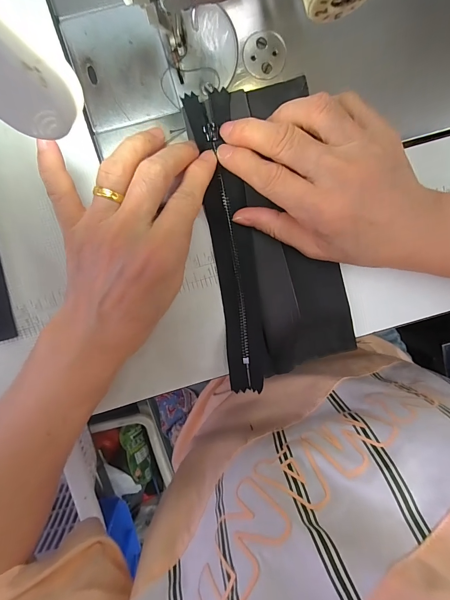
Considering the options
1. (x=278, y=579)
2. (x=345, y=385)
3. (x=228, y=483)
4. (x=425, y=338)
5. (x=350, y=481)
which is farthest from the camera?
(x=425, y=338)

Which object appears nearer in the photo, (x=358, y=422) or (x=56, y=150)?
(x=56, y=150)

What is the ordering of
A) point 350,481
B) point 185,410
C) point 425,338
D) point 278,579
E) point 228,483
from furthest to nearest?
1. point 425,338
2. point 185,410
3. point 228,483
4. point 350,481
5. point 278,579

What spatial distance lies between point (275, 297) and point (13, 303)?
17.4 cm

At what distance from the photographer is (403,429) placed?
0.19 m

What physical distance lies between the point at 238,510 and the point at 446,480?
11.3 centimetres

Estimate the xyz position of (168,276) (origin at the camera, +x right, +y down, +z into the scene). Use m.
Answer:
(-0.030, -0.013, 0.168)

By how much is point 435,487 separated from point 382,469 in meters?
0.03

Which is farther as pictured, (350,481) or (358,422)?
(358,422)

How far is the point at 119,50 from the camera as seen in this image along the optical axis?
0.620 ft

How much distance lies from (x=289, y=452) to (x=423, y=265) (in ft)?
0.47

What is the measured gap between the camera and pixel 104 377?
0.610 ft

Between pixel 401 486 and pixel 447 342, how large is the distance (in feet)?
1.39

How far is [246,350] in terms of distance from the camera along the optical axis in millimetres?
214

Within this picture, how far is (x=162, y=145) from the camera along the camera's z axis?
180 mm

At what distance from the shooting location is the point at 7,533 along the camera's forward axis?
0.647 ft

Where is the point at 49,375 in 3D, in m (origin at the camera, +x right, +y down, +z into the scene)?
(-0.102, 0.044, 0.183)

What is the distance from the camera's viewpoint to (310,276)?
21.6 cm

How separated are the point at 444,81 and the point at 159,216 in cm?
24.6

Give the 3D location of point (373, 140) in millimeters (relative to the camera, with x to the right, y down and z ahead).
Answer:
(77, -83, 163)

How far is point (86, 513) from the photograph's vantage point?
35.4cm

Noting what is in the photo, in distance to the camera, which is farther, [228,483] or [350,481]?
[228,483]

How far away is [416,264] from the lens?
19.0cm
